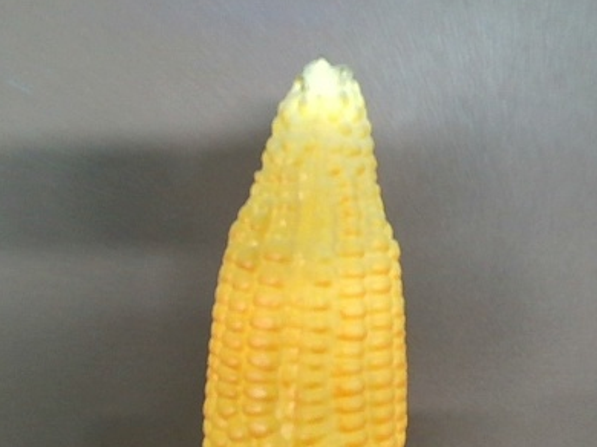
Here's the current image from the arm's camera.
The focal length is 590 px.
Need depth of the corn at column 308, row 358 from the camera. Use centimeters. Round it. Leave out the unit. 11
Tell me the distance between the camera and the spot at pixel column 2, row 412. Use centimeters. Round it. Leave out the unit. 17
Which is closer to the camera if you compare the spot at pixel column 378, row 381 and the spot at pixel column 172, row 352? spot at pixel column 378, row 381
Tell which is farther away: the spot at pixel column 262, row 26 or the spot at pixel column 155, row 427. spot at pixel column 155, row 427
